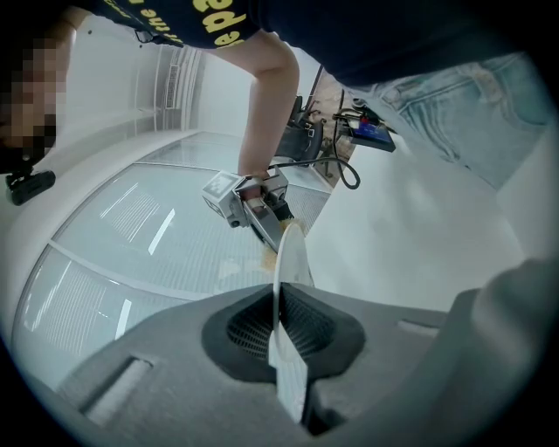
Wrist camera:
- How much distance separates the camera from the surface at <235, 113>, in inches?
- about 89.2 in
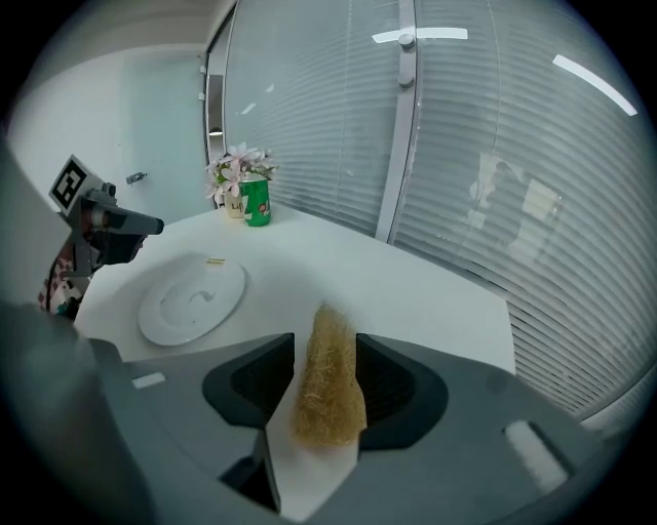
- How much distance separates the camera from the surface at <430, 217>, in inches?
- about 10.5 in
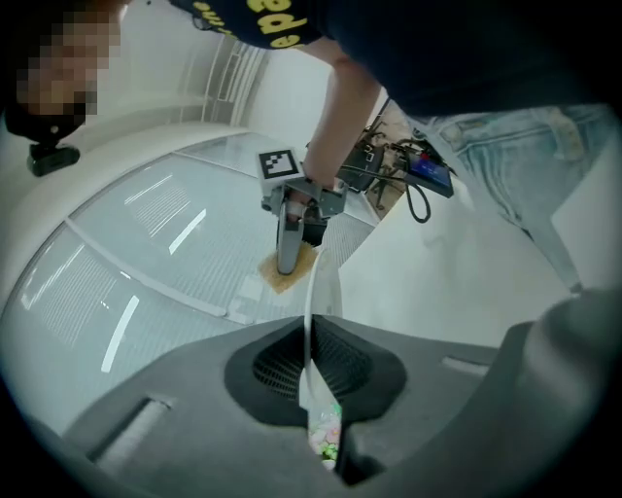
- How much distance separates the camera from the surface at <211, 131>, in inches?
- about 67.8 in
